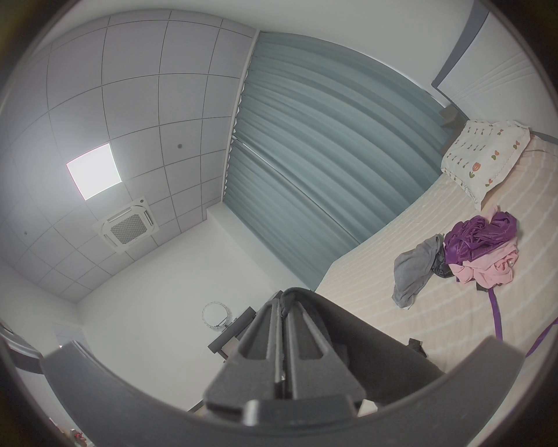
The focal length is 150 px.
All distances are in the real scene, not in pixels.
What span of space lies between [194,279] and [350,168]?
3229mm

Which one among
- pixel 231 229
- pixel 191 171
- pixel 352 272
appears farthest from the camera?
pixel 231 229

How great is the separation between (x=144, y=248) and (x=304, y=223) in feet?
10.403

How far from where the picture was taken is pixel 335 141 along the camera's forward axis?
1421 mm

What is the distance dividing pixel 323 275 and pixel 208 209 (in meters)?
2.797

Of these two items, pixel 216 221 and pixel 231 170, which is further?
pixel 216 221

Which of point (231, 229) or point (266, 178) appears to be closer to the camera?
point (266, 178)

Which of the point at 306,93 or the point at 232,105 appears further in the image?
the point at 232,105

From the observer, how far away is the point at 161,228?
2483mm

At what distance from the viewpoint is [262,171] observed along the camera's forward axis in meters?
2.277

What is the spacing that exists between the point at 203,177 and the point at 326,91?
2359mm

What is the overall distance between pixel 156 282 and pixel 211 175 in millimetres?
2383

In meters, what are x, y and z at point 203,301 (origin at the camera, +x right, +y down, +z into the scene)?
(-1.426, 1.489, 2.504)

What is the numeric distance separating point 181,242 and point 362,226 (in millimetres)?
3480

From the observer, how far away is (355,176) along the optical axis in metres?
1.477

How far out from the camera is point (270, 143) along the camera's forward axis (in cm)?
193.4

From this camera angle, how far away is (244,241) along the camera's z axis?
3.103m

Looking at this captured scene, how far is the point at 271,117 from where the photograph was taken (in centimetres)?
171.3

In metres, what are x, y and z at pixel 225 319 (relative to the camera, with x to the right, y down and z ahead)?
(-0.990, 1.782, 2.430)

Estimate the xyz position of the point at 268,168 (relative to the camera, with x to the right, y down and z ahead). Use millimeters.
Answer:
(-142, -827, 2172)

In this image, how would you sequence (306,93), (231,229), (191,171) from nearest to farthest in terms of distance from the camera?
1. (306,93)
2. (191,171)
3. (231,229)

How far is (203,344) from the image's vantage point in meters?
2.054

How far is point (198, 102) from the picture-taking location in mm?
1468
